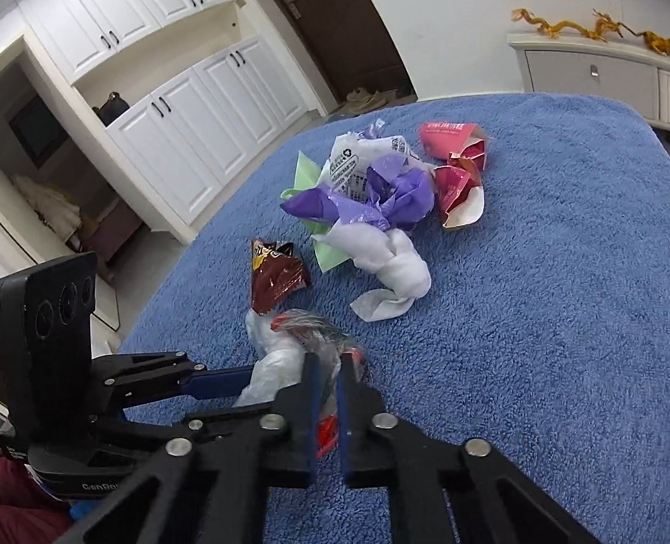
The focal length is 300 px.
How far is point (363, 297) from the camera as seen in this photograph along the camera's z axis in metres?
0.178

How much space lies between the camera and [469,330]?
5.73 inches

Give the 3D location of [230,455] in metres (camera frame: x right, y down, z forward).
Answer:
(-0.026, 0.045, 0.061)

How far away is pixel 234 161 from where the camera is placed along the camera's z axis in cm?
189.0

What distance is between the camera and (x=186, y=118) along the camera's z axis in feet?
5.106

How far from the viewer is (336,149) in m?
0.171

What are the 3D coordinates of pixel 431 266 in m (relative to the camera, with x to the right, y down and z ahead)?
(0.061, -0.004, 0.185)

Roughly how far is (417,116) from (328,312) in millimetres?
286

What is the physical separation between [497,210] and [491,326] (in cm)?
9.2

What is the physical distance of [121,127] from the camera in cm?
125.5

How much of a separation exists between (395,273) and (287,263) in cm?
8.1

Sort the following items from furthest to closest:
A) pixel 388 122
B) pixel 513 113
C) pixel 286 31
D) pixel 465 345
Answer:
pixel 286 31 → pixel 388 122 → pixel 513 113 → pixel 465 345

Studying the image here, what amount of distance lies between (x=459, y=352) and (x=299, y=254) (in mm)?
159

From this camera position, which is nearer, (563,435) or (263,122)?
(563,435)

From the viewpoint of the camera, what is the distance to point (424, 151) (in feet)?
0.905

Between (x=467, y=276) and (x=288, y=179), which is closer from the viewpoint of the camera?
(x=467, y=276)

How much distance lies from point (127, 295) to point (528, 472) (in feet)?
7.983

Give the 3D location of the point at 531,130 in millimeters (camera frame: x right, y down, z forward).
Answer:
(192, -140, 223)

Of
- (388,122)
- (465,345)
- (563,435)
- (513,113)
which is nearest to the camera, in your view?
(563,435)

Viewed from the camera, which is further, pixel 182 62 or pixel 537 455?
pixel 182 62

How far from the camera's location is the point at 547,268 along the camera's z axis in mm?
142

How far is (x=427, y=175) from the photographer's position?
0.584 ft

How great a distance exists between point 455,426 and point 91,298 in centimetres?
21.6
